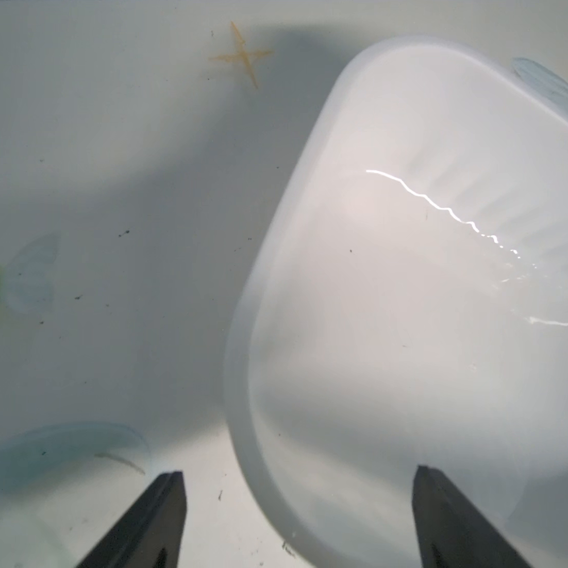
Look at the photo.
The storage box at (x=455, y=270): still ahead of the fingertips after they advance 21 centimeters in the direction they face?
Answer: no
Is the robot's tool lined up with the storage box at (x=455, y=270), allowing 4 centimeters of error?
Answer: no
